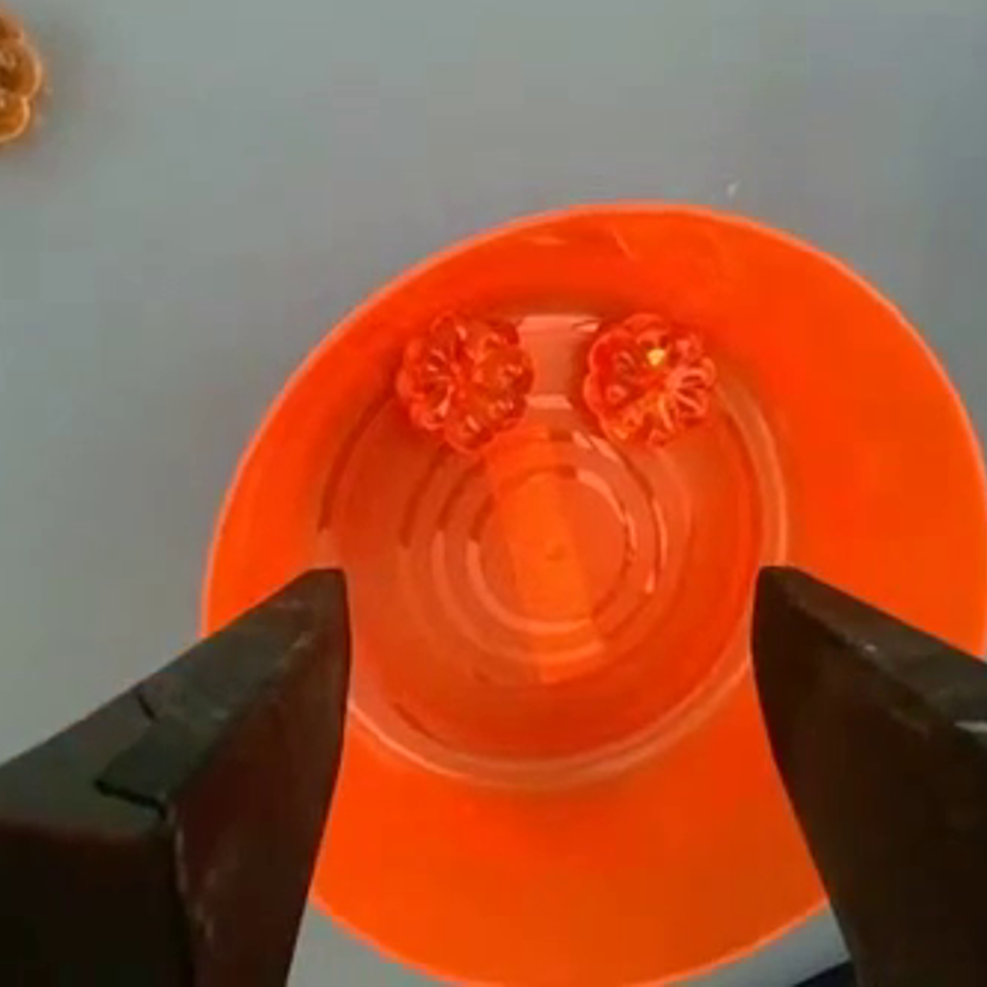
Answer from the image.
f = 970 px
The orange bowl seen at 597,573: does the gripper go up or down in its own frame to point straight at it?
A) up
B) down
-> B
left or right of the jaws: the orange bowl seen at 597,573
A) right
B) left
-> A
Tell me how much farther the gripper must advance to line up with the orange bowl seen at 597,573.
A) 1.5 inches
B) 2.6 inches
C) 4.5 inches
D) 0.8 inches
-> B
